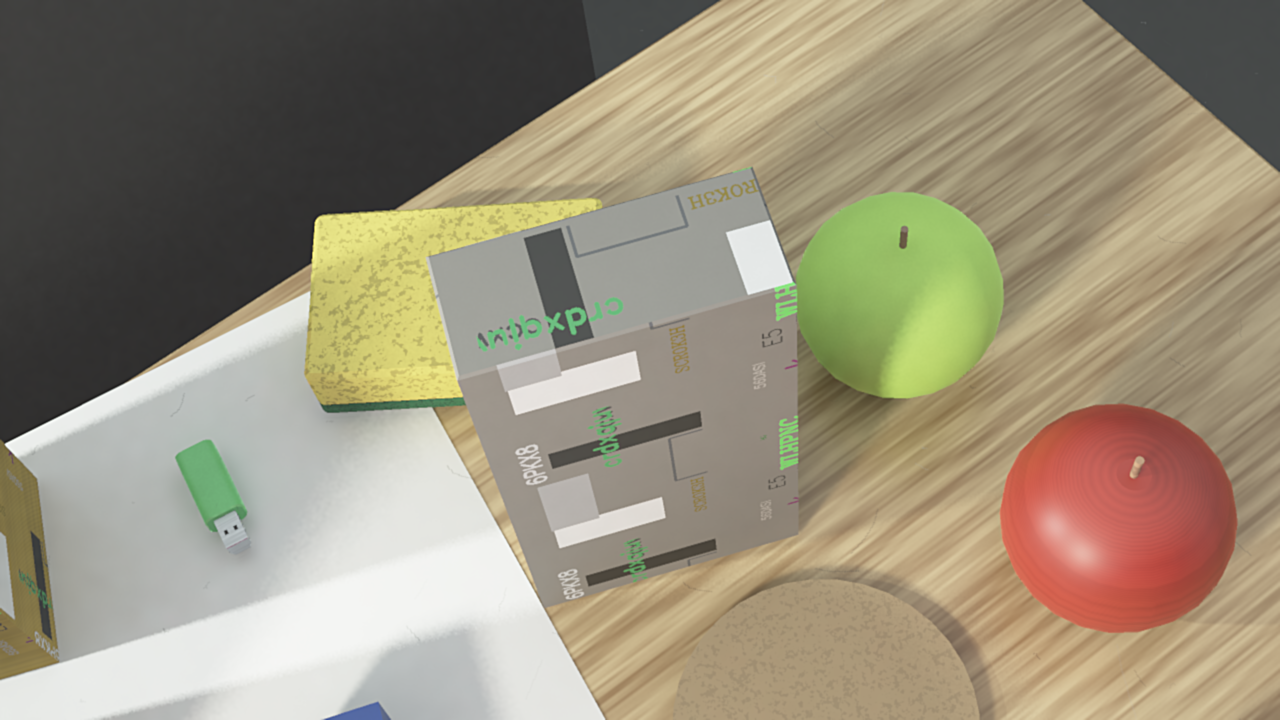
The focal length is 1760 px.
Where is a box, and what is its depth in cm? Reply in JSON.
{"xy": [632, 382], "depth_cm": 46.5}
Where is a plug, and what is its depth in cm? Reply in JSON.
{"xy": [215, 494], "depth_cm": 60.3}
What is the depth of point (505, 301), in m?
0.447
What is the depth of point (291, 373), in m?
0.636
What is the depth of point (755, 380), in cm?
48.3
